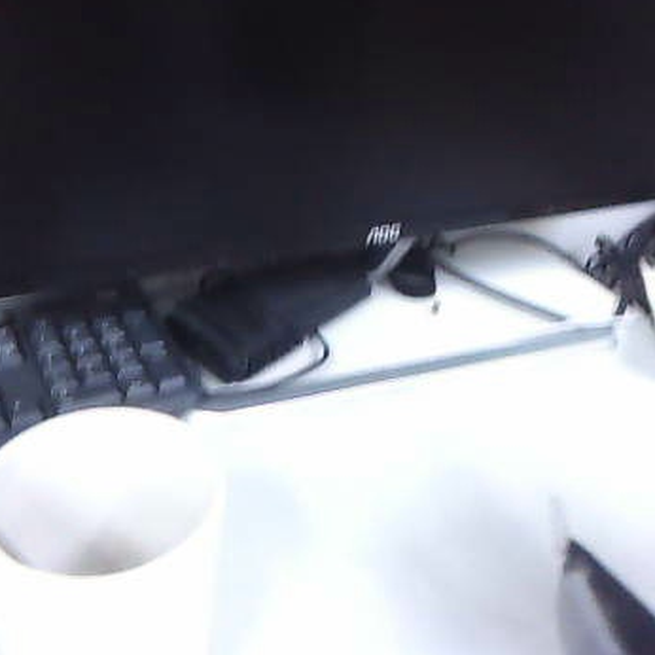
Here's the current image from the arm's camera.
Q1. Are the jaws located right of the white cup at (101, 498) in this frame?
A1. yep

Q2. Would a 80 millimeters advance along the gripper axis move the fingertips beyond the level of the white cup at (101, 498)?
A2. nope

